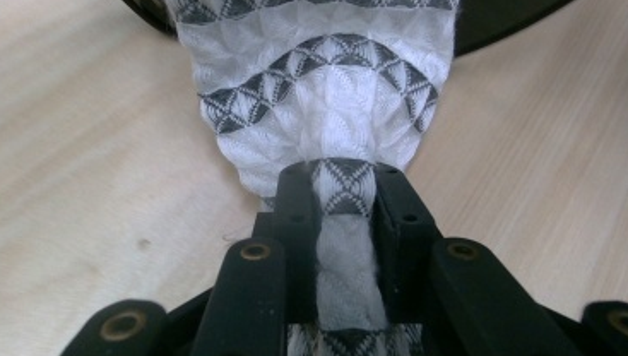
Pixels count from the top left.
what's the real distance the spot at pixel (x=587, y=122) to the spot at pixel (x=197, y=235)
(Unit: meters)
They're about 0.169m apart.
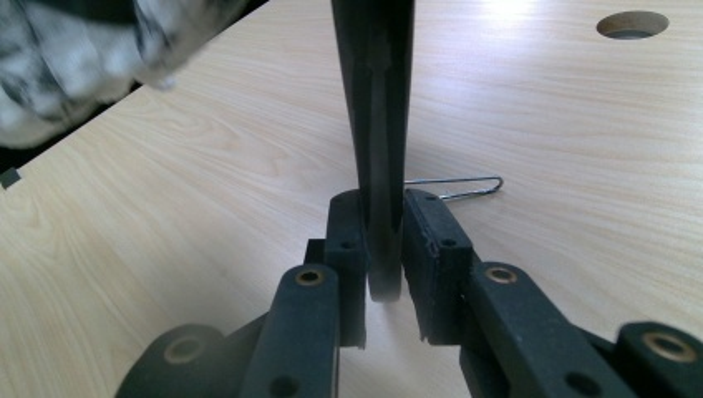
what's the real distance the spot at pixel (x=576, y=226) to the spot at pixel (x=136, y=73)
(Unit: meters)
They're about 0.218m apart.
